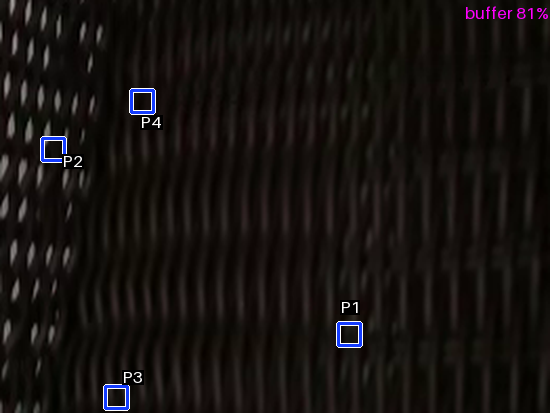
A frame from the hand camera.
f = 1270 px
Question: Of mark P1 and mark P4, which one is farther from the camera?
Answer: mark P4

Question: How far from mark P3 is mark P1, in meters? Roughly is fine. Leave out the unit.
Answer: 0.06

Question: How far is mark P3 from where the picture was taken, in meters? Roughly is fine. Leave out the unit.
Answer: 0.30

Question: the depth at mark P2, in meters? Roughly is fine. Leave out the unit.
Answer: 0.32

